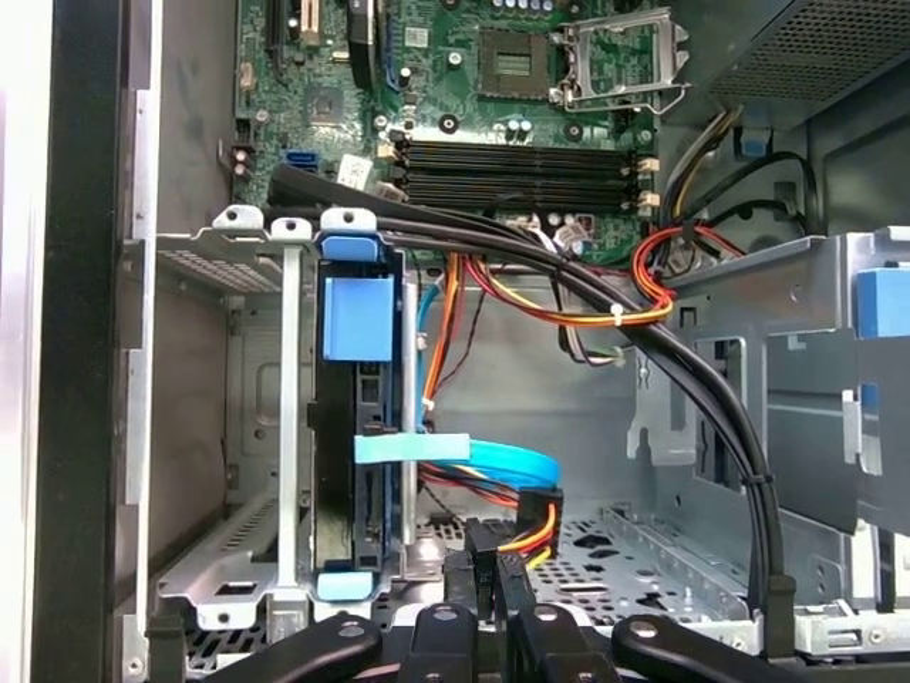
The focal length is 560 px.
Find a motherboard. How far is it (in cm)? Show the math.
Pixel: (428, 103)
Opposite edges: (236, 132), (654, 132)
Apparent size = 654 − 236 = 418 px
True size ≈ 24.3 cm
Depth = focal length × true size ÷ apparent size = 560 × 24.3 ÷ 418 = 32.6 cm
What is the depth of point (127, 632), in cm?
15.9
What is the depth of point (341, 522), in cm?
18.0
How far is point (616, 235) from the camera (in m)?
0.336
